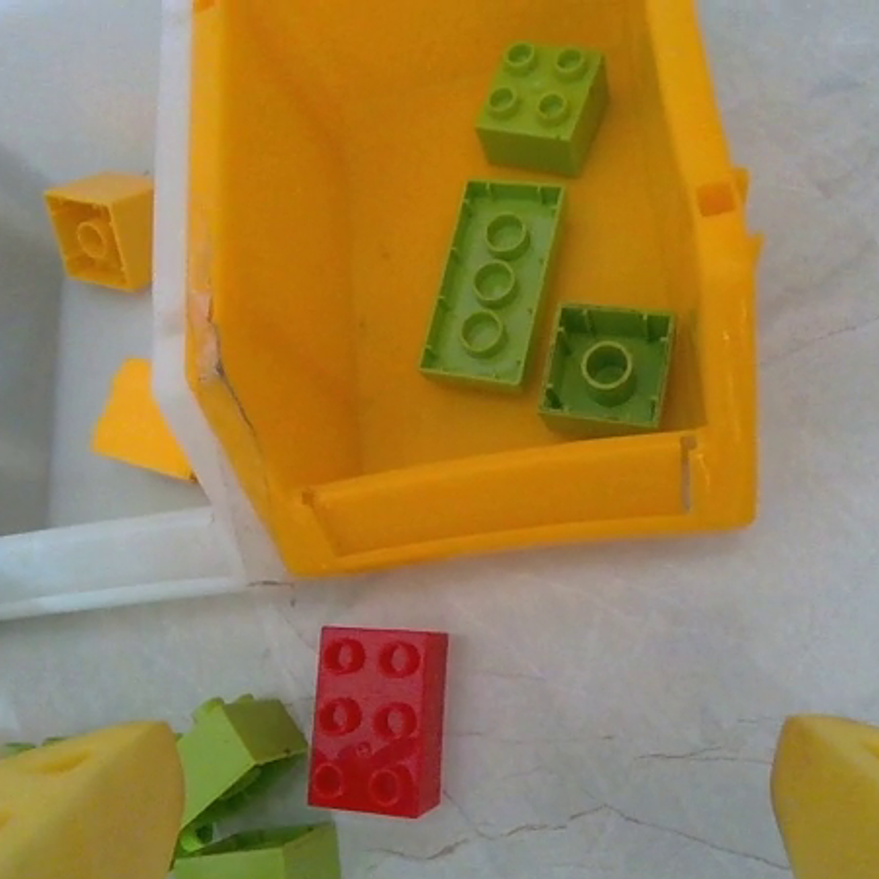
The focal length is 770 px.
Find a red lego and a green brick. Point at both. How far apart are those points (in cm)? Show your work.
Red lego: pixel (382, 677), depth: about 20.5 cm
Green brick: pixel (546, 98), depth: about 22.5 cm
Gap in the image plane: about 17.2 cm
Depth gap = 22.5 - 20.5 = 2.0 cm
Total distance = sqrt(gap in the image plane^2 + depth gap^2) = sqrt(17.2^2 + 2.0^2) = 17.3 cm
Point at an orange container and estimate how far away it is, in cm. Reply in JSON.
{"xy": [336, 151], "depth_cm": 25.5}
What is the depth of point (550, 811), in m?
0.205
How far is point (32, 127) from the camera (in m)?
0.263
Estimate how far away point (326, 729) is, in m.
0.204
